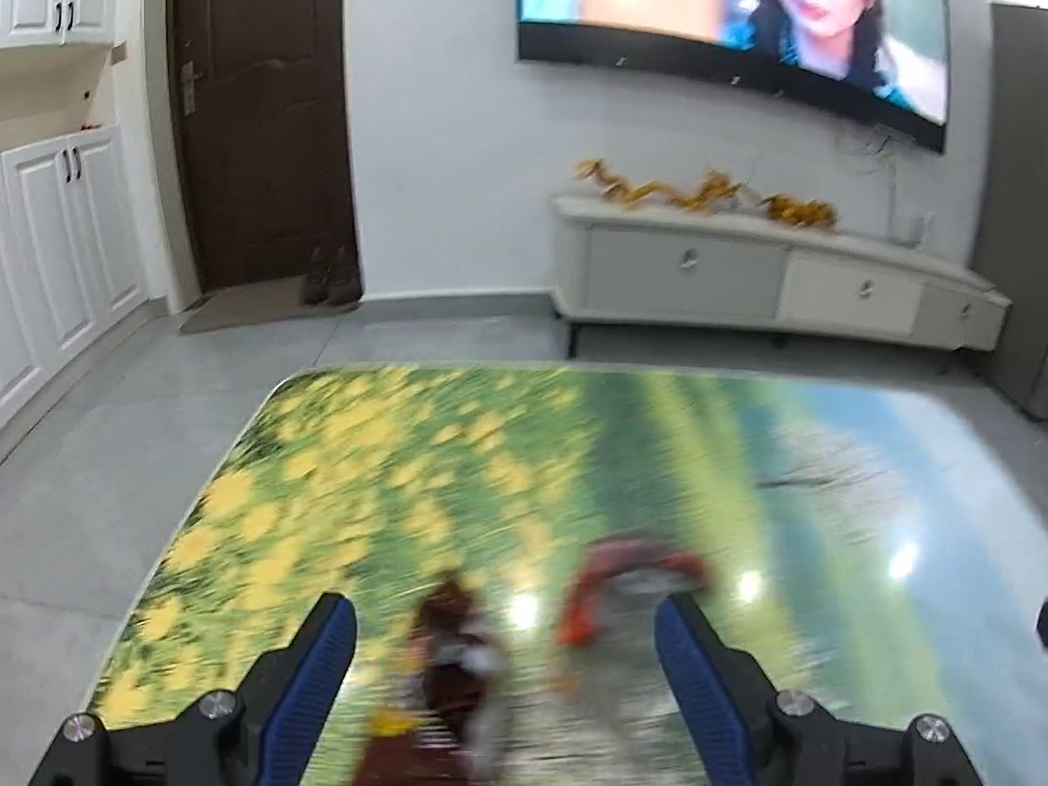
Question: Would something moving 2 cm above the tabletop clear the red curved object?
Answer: No.

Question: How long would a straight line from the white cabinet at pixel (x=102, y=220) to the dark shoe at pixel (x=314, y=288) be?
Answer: 102.2 cm.

